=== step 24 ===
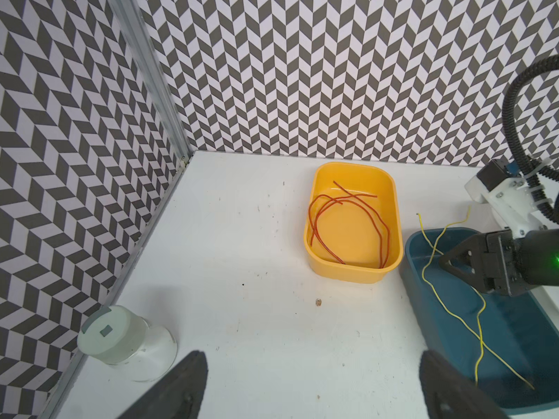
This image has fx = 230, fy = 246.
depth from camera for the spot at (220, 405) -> Approximately 302 mm.
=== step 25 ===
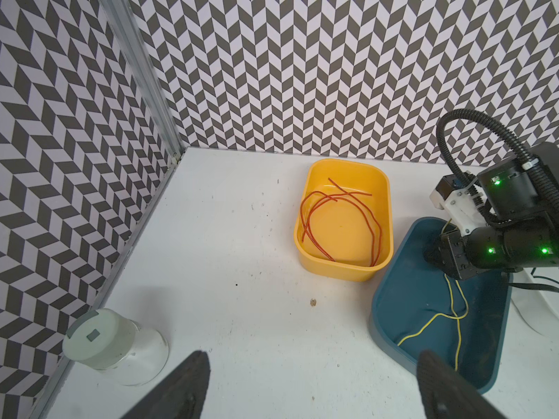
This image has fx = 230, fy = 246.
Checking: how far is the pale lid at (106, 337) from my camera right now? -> 265 mm, roughly.
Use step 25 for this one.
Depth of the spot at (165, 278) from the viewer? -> The depth is 429 mm.
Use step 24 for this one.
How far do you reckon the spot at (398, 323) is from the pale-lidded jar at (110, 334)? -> Just about 393 mm.
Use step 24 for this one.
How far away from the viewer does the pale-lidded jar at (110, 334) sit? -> That's 276 mm.
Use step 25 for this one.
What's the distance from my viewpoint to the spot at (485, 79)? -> About 481 mm from the camera.
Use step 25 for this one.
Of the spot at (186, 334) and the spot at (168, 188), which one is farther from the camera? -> Probably the spot at (168, 188).
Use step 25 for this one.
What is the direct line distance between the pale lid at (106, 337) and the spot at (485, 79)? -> My estimate is 777 mm.
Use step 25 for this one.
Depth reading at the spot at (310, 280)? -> Its depth is about 411 mm.
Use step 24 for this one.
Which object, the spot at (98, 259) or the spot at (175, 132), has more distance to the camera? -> The spot at (175, 132) is further.
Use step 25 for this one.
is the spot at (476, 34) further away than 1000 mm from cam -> nope
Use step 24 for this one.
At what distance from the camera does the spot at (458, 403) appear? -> Approximately 55 mm.
